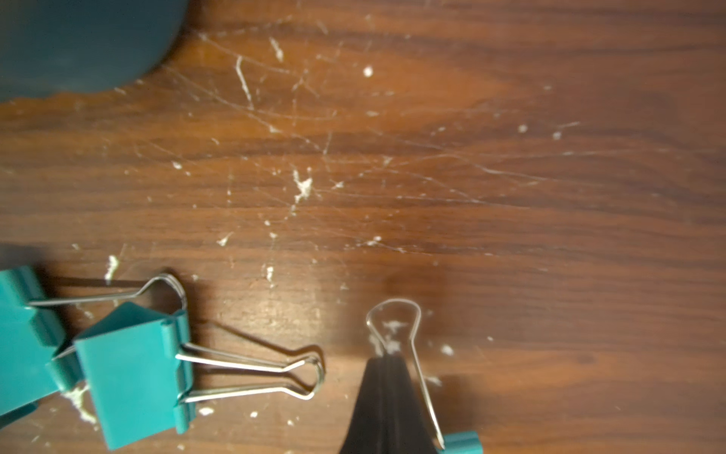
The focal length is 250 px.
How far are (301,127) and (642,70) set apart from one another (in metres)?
0.124

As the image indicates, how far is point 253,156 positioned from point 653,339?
0.181 metres

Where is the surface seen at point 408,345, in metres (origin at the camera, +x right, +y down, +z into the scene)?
(0.018, 0.048, 0.110)

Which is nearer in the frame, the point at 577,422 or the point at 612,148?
the point at 612,148

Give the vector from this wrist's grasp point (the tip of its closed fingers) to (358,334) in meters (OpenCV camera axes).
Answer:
(-0.009, -0.008, 0.015)

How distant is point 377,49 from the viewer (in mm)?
90

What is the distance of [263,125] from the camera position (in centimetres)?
9.5

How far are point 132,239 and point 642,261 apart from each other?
20.8cm

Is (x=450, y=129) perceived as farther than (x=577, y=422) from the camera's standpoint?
No

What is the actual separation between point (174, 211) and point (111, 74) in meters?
0.045

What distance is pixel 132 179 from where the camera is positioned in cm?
10.0

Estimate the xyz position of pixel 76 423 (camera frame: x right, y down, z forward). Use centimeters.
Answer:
(-13.6, 8.5, 11.9)

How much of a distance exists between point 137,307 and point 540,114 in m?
0.169

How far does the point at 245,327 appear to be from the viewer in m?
0.110

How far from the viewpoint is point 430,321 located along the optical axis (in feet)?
0.356

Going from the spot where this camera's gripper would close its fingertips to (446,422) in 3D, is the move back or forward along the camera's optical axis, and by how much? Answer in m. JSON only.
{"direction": "forward", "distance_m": 0.022}

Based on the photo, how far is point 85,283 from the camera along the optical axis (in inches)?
4.22

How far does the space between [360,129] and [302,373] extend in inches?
3.93

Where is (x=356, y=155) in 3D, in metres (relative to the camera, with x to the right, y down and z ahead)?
(-0.004, -0.026, 0.097)

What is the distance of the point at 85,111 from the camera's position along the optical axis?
0.313 ft

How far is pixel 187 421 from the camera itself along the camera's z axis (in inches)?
4.11

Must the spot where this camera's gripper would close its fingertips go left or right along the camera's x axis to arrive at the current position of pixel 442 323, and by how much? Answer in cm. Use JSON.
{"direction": "right", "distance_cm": 2.7}

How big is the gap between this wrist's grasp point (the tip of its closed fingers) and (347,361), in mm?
23

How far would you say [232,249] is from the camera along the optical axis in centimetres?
10.4
